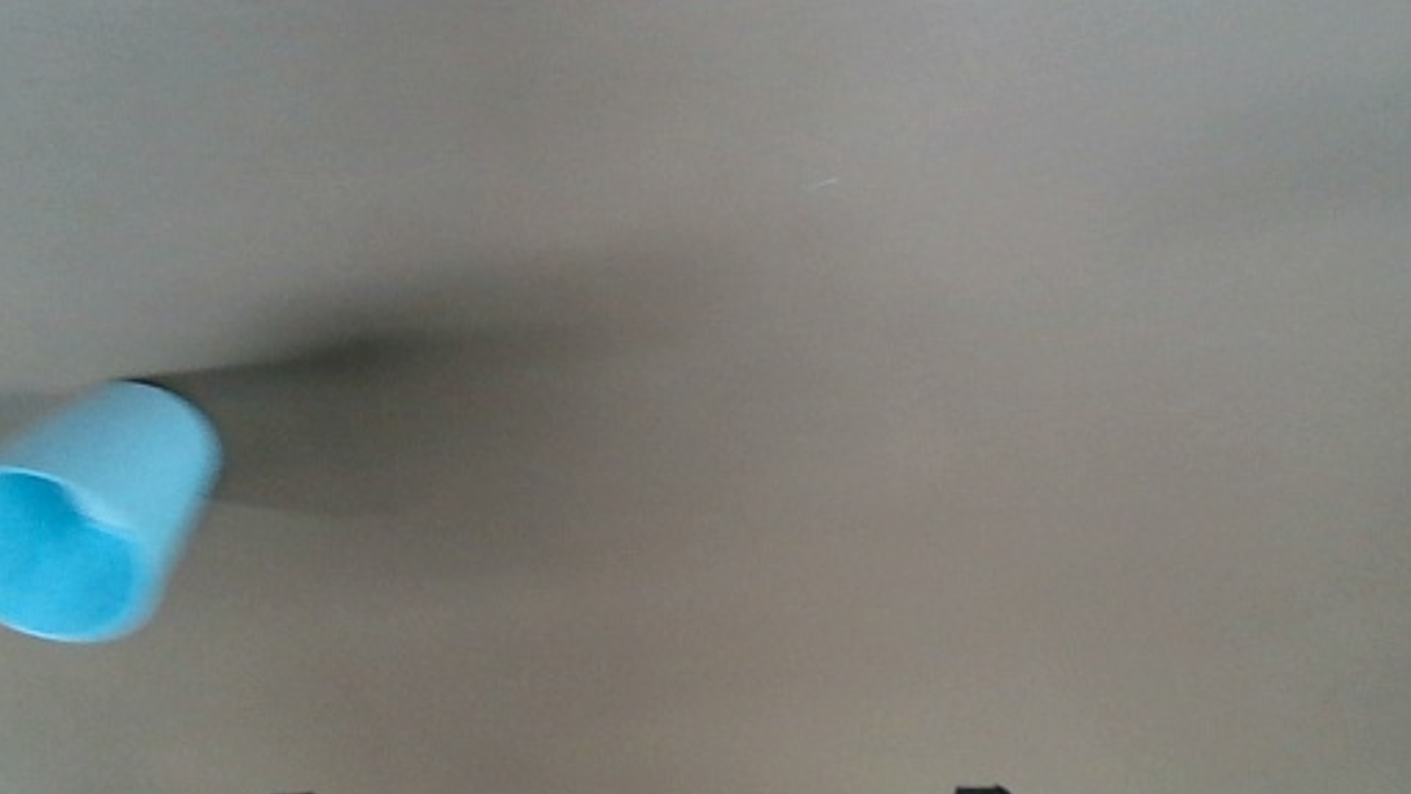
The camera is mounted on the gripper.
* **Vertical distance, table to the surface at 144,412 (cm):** 1.9
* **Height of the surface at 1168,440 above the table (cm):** 0.0
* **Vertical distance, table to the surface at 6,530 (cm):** 7.3
